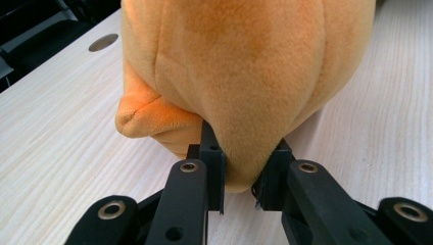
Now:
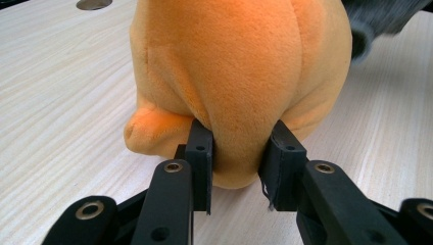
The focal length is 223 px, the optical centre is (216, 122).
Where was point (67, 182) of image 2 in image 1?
hidden
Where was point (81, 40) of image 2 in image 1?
[98, 78]
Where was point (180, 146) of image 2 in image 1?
[192, 146]
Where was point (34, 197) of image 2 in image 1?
hidden
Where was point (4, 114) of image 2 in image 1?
[39, 160]
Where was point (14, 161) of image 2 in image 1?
[51, 202]
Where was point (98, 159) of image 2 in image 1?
[125, 184]
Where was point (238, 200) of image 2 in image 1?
hidden
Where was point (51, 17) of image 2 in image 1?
[72, 67]
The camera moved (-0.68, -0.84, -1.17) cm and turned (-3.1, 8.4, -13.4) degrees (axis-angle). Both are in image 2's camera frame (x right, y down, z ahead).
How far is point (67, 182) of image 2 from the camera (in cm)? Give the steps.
Same point in image 1: hidden, so can't triangulate
Depth by eye ≈ 14.7 cm
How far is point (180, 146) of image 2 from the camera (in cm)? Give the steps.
Same point in image 1: (192, 146)
Lens distortion: small
Corrected for the turn = (192, 146) rotated by (3.1, -8.4, 13.4) degrees = (155, 124)
Parallax in x = 155 - 180 = -25 px
Pixels from centre = 155 - 216 = -61 px
Depth = (focal length · move right - pixels from centre · move ahead) / parallax = (223 · (-0.68) - (-61) · (-1.17)) / (-25) = (-151.64 - 71.37) / (-25) = -223.01 / (-25) = 8.9 cm
